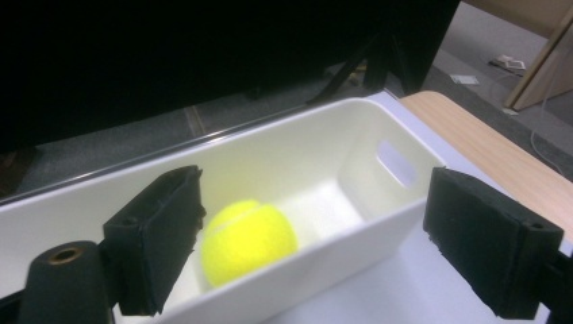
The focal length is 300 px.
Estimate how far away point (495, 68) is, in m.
1.670
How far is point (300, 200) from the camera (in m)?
0.274
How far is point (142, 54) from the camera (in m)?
0.948
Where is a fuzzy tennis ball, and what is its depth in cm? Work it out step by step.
Location: (249, 239)
Edges: (201, 255), (285, 219)
Size in the image = √((285 - 201)² + (255 - 219)²) = 91 px
True size ≈ 6.2 cm
Distance from the camera = focal length · true size / size in the image = 300 · 6.2 / 91 = 20.4 cm
